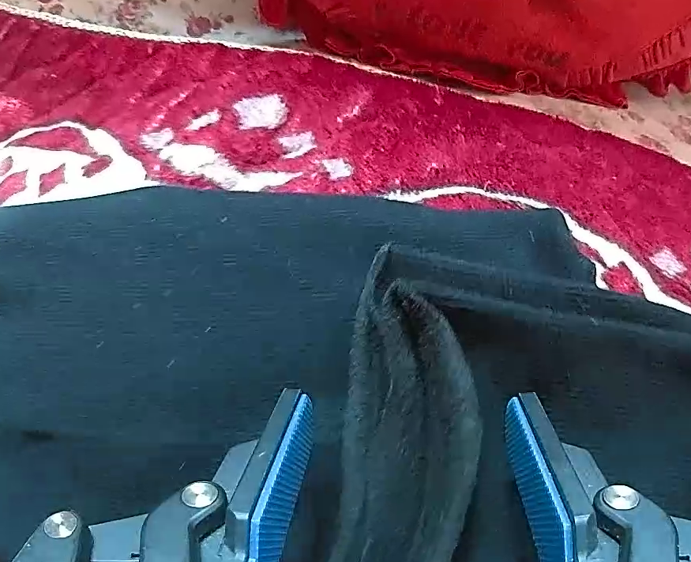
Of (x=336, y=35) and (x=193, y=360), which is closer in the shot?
(x=193, y=360)

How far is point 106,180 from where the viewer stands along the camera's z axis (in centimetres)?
22.0

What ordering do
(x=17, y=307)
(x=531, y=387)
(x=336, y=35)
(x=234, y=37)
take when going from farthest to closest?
1. (x=234, y=37)
2. (x=336, y=35)
3. (x=17, y=307)
4. (x=531, y=387)

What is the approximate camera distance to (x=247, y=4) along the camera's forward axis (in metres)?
0.38

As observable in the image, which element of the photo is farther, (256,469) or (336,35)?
(336,35)

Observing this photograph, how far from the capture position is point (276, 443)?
96 mm

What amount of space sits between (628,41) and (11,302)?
0.39 metres

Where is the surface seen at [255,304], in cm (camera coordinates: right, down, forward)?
(-2.9, 0.7, 15.5)

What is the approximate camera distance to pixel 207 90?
0.26 m

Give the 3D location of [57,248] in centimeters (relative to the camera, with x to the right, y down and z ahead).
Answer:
(-11.1, -1.3, 16.3)

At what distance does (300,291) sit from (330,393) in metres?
0.04

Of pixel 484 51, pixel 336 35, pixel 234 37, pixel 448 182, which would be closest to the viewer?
pixel 448 182

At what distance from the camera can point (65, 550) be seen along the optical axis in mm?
63

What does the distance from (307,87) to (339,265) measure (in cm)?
14.0

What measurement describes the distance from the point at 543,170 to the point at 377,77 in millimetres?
113

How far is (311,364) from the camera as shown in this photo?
147mm

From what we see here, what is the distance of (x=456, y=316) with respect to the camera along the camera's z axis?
136 mm

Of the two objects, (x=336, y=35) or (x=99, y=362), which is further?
(x=336, y=35)

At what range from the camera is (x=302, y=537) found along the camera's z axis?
119 millimetres

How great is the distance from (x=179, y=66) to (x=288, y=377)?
0.23m

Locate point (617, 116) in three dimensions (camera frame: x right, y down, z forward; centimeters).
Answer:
(20.3, -12.8, 31.4)

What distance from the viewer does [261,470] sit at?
8.8 centimetres

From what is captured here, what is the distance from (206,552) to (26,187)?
23.8 cm
